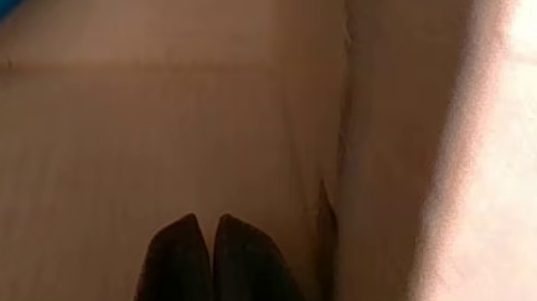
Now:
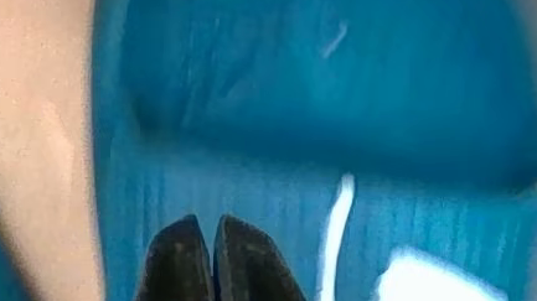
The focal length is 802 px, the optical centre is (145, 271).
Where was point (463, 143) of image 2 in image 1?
out of view
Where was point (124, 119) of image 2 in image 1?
out of view
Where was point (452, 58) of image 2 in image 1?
out of view
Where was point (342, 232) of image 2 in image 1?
out of view
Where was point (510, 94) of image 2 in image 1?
out of view
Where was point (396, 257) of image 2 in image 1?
out of view
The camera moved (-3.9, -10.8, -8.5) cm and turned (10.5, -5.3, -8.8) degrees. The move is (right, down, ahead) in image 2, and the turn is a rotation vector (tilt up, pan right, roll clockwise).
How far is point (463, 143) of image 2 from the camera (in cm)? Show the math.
Same point in image 1: out of view, so can't triangulate
Depth by eye: about 17.1 cm
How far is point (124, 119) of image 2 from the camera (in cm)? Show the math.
Same point in image 1: out of view, so can't triangulate
Depth by eye: about 18.4 cm
